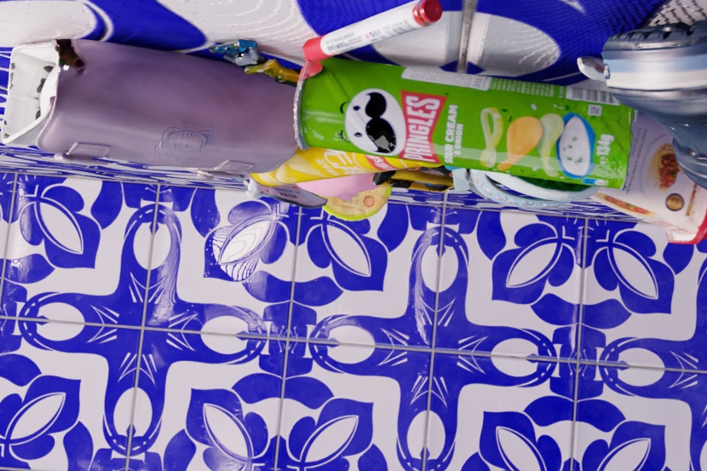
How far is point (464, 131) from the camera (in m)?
0.52
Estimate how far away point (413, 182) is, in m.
0.88
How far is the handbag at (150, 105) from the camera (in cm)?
64.1
